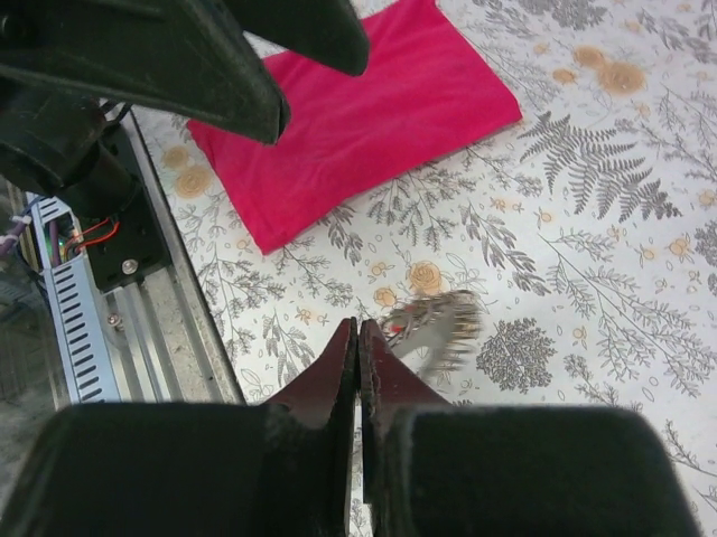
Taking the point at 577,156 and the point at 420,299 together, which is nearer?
the point at 420,299

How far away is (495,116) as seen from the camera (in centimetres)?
42.0

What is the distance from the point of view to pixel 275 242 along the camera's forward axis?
39.6cm

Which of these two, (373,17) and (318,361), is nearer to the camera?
(318,361)

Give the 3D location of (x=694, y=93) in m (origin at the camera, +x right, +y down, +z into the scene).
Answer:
(0.327, -0.178, 0.428)

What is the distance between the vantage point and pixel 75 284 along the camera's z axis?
41.1cm

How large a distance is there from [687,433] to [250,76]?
0.371 meters

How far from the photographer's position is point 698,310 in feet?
1.132

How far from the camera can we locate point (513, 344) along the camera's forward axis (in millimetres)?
349

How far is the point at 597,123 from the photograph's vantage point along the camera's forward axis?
0.424 m

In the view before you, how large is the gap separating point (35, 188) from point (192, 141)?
0.526 feet

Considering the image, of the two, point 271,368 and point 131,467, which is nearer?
point 131,467

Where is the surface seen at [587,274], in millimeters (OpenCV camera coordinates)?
(189, 1, 366)

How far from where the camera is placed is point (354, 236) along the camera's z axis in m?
0.402

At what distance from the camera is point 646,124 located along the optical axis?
0.419m

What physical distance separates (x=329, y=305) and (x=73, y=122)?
0.244 m

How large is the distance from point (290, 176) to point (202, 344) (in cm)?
17.0

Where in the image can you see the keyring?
(439,322)
